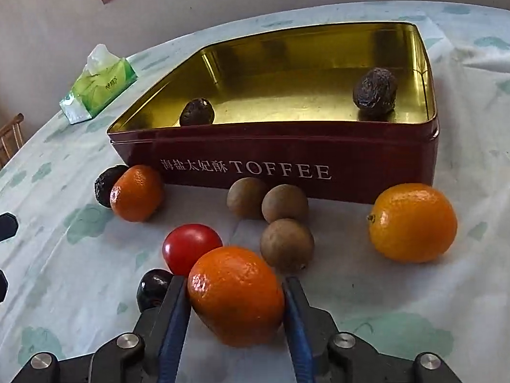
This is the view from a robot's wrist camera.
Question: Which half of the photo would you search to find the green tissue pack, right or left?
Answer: Left

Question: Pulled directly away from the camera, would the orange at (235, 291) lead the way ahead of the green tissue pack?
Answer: No

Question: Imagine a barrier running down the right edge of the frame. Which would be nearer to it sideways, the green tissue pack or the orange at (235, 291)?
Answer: The orange

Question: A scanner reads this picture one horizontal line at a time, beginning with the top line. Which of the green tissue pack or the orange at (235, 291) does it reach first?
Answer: The green tissue pack

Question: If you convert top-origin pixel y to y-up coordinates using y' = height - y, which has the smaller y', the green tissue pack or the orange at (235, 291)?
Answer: The orange

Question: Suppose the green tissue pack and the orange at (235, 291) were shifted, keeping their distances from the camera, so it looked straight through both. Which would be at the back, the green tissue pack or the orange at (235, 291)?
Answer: The green tissue pack

